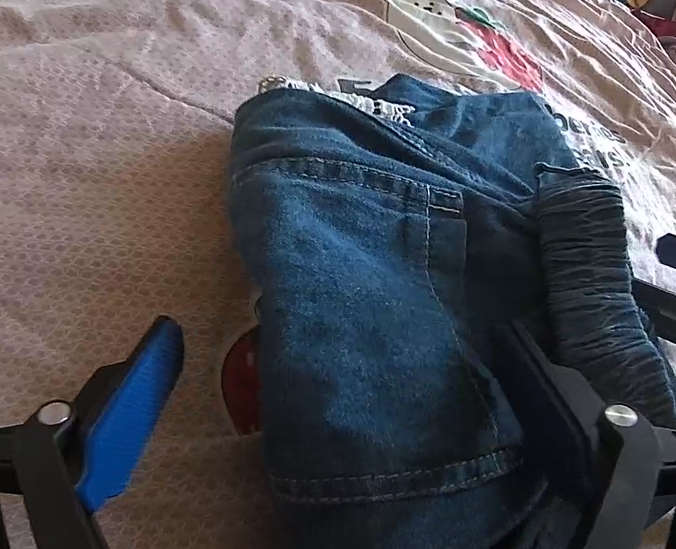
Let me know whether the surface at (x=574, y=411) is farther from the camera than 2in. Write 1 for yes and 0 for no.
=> 1
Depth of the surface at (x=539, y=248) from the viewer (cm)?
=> 13.7
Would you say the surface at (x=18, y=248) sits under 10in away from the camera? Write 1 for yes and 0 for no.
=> 1
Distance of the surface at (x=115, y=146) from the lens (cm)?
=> 16.0
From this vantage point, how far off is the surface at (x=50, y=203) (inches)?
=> 5.6
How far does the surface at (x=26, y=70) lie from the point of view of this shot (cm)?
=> 15.8
